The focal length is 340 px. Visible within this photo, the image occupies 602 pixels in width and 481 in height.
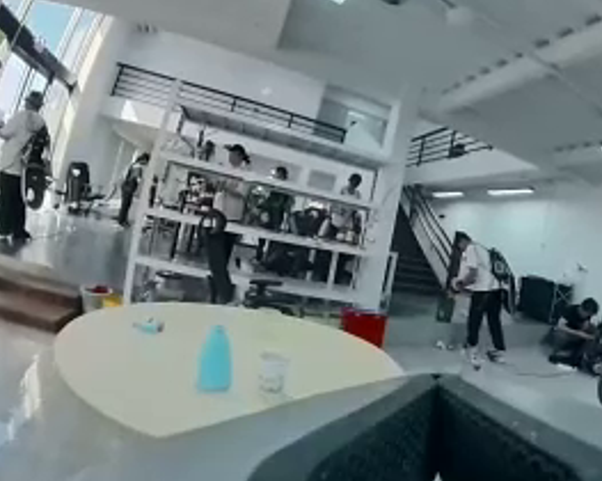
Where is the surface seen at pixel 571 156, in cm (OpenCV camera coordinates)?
(345.1, -109.6, 347.3)

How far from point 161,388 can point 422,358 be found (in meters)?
3.214

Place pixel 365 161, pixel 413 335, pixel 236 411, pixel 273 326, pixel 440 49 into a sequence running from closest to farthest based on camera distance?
pixel 236 411 → pixel 273 326 → pixel 440 49 → pixel 365 161 → pixel 413 335

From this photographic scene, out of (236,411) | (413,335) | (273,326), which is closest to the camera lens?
(236,411)

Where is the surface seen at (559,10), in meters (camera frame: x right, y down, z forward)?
(1.568, -1.540, 1.521)

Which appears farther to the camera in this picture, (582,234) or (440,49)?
(582,234)

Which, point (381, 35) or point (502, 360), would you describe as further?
point (502, 360)

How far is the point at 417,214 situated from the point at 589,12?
4.633 meters

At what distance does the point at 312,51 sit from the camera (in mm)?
3200

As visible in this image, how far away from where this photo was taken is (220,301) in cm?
228.0

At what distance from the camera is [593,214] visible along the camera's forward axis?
3.670 m

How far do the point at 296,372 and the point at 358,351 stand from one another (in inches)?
12.83

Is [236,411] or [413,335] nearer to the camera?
[236,411]

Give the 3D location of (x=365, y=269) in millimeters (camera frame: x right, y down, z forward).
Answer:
(590, 276, 3251)

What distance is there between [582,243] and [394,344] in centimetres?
311.9

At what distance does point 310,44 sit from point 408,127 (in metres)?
1.309

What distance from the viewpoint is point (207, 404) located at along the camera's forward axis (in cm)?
73.8

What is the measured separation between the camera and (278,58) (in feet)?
10.634

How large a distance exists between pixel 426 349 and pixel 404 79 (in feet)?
10.043

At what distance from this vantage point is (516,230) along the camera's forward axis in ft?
15.989

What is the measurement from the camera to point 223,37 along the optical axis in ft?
10.069

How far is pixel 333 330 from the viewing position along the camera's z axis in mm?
1444

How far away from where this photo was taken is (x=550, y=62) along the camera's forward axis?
1.873 m
